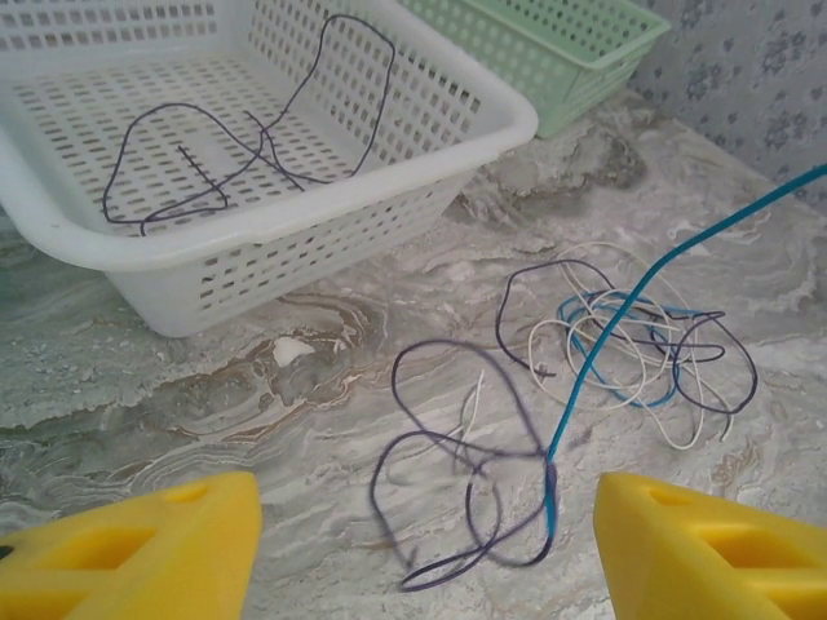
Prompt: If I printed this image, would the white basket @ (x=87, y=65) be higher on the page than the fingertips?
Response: Yes.

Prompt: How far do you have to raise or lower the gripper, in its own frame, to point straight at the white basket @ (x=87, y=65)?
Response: You'd move 7.6 cm up.

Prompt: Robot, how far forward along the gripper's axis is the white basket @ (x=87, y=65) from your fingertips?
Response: It's 35.6 cm.

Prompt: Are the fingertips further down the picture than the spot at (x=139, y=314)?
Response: Yes.

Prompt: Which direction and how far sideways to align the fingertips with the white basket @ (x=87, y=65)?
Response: Probably 26.0 cm left.

